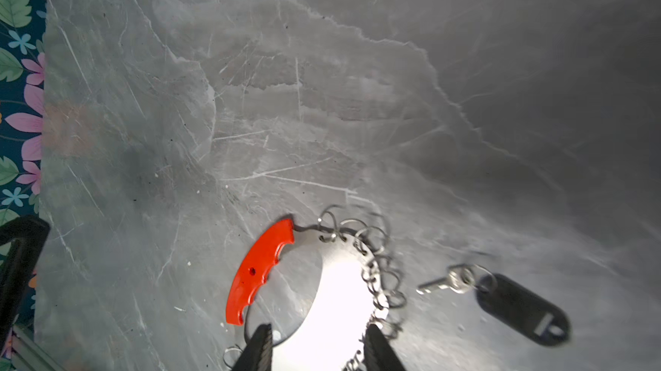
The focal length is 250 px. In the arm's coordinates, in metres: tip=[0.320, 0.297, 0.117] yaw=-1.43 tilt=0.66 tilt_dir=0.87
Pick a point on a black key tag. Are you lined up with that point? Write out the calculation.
Black key tag: pixel (506, 300)
Going straight down, the gripper lands at: (378, 265)
Offset right in the image: about 0.076 m
Offset up in the image: about -0.011 m
Image right, in the arm's axes = (cos(yaw), sin(yaw)) = (cos(-1.43), sin(-1.43)) = (0.140, -0.990)
Image up, in the arm's axes = (-sin(yaw), cos(yaw)) = (0.990, 0.140)
Move = offset right * image right + offset up * image up = 0.076 * (0.140, -0.990) + (-0.011) * (0.990, 0.140) = (0.000, -0.077) m
New position = tip + move = (0.320, 0.297) + (0.000, -0.077) = (0.320, 0.220) m
Distance to move = sqrt(0.000^2 + (-0.077)^2) = 0.077 m
Lined up (within 0.02 m)? 0.077 >= 0.02, so no
